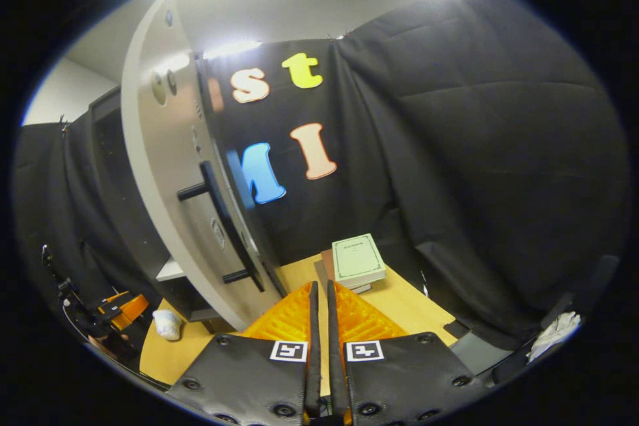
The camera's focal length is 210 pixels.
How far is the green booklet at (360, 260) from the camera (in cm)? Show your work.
Actual size ≈ 17.1 cm
Endpoints: (333, 267), (380, 255)
Size in pixels = √((380 - 333)² + (267 - 255)²) = 49 px
Distance = focal length × actual size / size in pixels = 210 × 17.1 / 49 = 73.3 cm
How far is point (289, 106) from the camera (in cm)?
96.4
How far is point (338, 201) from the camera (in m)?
1.098
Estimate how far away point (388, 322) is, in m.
0.080
